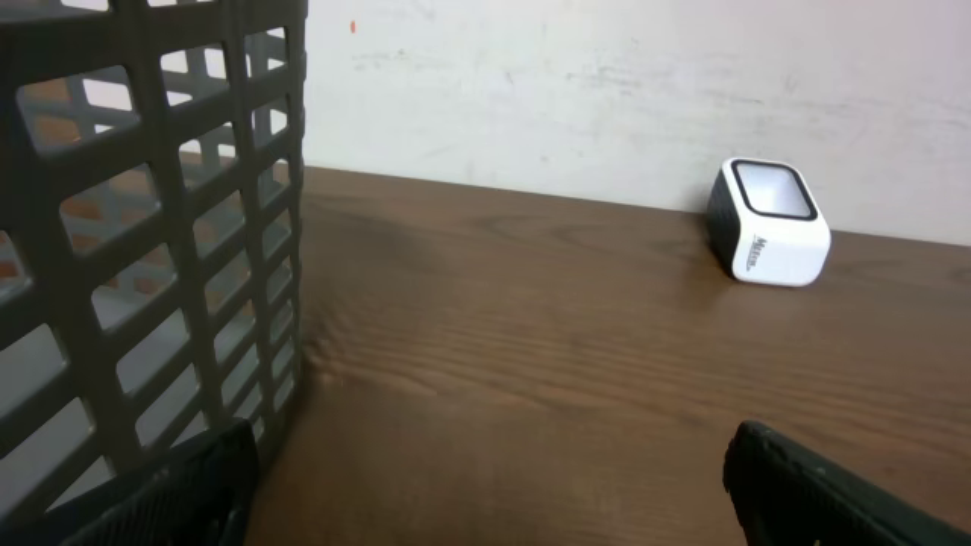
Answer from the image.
<question>Where's the large grey plastic basket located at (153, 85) relative to you, gripper frame, all three ways in centimetres?</question>
<answer>Left by 8.1 cm; up by 6.1 cm; forward by 5.6 cm</answer>
